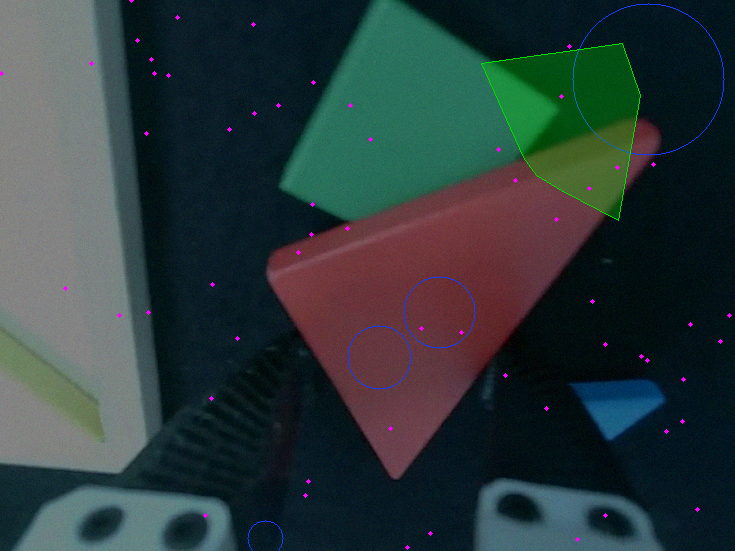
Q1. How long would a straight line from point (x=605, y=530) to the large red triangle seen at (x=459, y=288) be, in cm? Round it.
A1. 5

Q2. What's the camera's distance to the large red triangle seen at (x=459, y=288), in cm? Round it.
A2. 10

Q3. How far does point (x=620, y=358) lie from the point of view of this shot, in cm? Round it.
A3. 12

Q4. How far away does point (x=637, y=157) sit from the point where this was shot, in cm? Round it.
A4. 9

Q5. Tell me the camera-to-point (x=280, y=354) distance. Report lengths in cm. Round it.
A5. 11

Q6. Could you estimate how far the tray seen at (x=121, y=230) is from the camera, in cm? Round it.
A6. 10

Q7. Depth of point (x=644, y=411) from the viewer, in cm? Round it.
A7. 12

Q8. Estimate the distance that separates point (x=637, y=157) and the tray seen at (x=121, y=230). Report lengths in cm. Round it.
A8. 10

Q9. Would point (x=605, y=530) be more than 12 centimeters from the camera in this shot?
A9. no

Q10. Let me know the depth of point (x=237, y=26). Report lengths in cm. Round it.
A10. 9

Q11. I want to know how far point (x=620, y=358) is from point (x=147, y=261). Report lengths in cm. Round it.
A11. 11

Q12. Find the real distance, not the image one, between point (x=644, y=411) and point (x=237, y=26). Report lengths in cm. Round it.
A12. 12

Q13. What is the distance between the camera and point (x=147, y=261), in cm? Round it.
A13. 11

